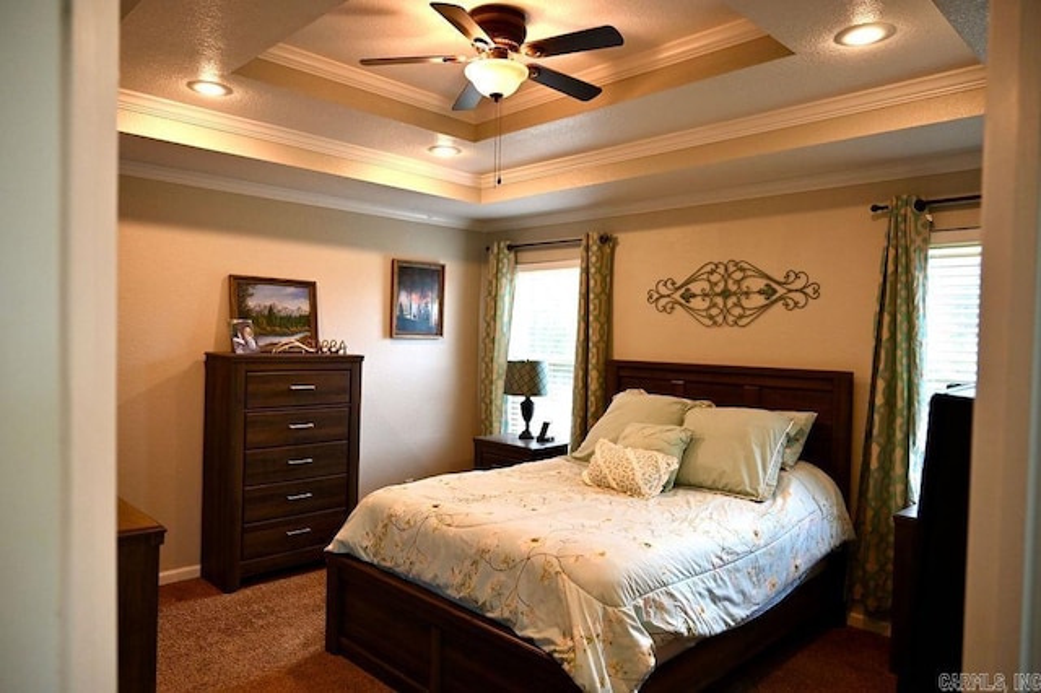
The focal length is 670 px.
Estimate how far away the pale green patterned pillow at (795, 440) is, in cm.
347.5
